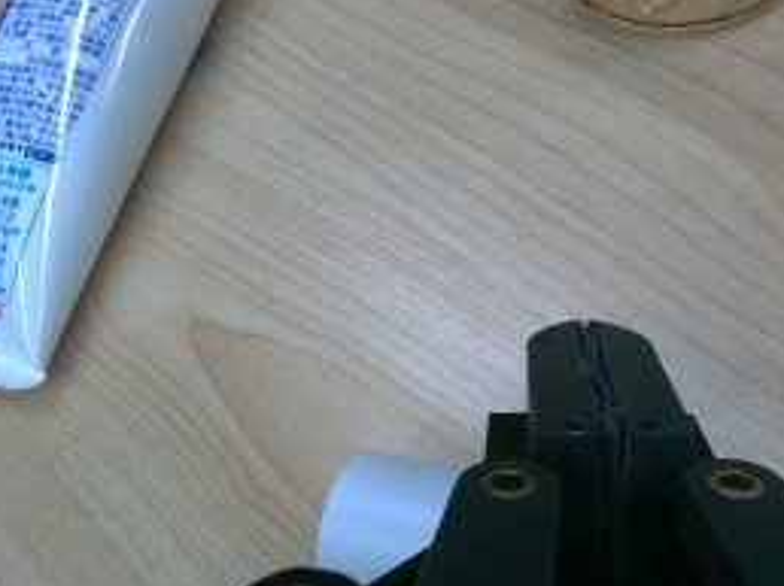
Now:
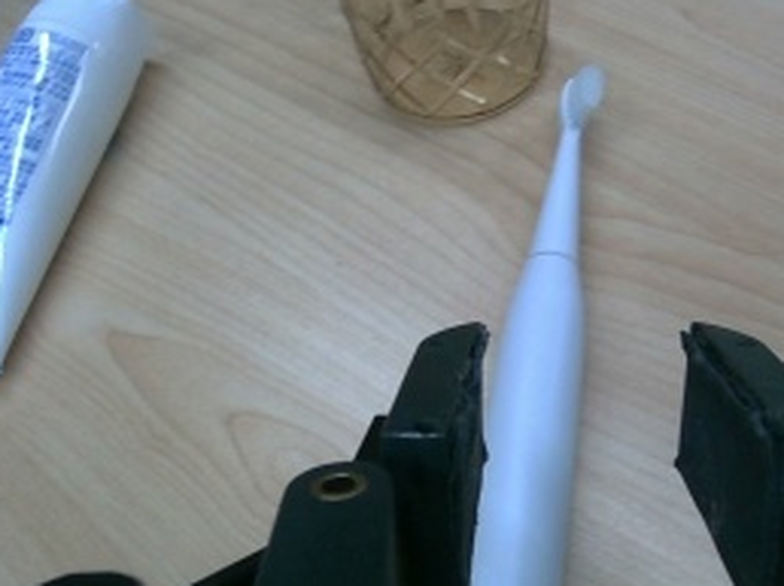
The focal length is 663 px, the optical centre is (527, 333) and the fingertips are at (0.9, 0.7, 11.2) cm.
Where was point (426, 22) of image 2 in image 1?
out of view
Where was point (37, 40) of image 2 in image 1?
out of view
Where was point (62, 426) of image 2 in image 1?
[128, 461]
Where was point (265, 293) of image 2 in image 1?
[414, 275]
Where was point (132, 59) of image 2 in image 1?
out of view
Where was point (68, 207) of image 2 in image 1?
[139, 141]
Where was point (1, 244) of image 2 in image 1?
[49, 190]
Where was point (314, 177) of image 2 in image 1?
[477, 107]
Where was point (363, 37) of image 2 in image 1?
out of view
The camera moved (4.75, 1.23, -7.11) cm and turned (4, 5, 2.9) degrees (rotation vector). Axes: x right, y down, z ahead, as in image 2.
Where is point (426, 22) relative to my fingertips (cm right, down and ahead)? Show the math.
In image 1: out of view, so can't triangulate
Estimated depth ≈ 21.3 cm
Right of the camera = (x - centre x) * depth / focal length = (426 - 527) * 21.3 / 663 = -3.2 cm
Down from the camera = (y - centre y) * depth / focal length = (22 - 333) * 21.3 / 663 = -10.0 cm
Offset = (right, down, depth) - fingertips = (-3.2, -10.0, 21.3) - (0.9, 0.7, 11.2) = (-4.1, -10.7, 10.1) cm
Between the fingers? no
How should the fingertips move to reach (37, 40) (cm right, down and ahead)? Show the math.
In image 1: out of view, so can't triangulate
Estimated depth ≈ 23.1 cm
Right of the camera ≈ -17.3 cm
Down from the camera ≈ -10.3 cm
Offset = (right, down, depth) - fingertips = (-17.3, -10.3, 23.1) - (0.9, 0.7, 11.2) = (-18.2, -11.0, 11.9) cm
Between the fingers? no
